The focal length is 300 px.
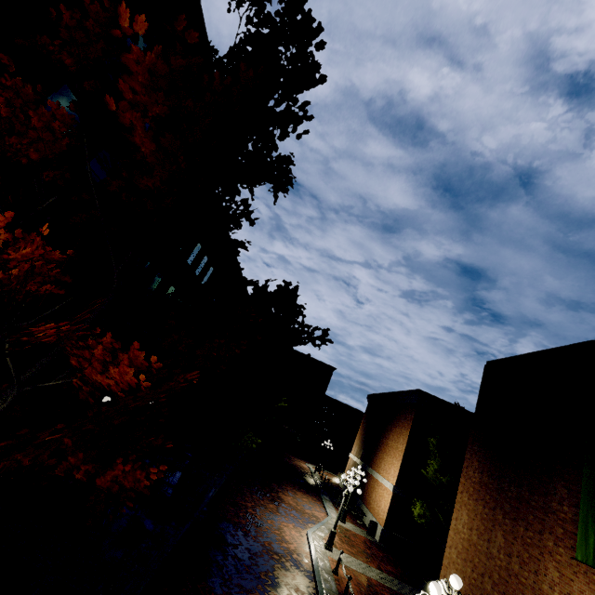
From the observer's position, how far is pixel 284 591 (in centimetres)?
1022

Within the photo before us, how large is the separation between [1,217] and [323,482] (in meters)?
33.8

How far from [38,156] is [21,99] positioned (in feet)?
2.51

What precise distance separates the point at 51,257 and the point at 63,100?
6.63 m

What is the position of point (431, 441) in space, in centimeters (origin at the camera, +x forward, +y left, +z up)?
(1864, -842, -900)

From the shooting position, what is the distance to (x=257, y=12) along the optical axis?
14.5 feet

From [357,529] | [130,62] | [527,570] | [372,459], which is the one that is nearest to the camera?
[130,62]

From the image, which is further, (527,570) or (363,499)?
(363,499)

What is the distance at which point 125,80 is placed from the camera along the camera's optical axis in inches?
133

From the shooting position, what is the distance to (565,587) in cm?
848

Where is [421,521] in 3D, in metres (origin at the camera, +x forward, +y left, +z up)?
(18.12, -7.56, -13.62)

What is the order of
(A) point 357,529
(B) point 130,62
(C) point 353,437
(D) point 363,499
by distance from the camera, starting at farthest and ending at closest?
(C) point 353,437 > (D) point 363,499 > (A) point 357,529 > (B) point 130,62

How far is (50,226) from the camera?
492cm

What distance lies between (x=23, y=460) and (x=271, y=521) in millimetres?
15099

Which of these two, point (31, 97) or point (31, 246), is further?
point (31, 97)

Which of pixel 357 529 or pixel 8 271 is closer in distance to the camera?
pixel 8 271

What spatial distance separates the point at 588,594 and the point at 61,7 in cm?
1598

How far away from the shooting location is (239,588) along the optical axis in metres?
9.35

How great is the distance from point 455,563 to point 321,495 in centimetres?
1374

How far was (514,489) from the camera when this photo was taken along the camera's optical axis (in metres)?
11.4

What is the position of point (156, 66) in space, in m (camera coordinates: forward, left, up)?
(3.26, 1.54, 2.53)

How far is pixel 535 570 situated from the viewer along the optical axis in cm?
948

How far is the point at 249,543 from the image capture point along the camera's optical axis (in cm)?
1230
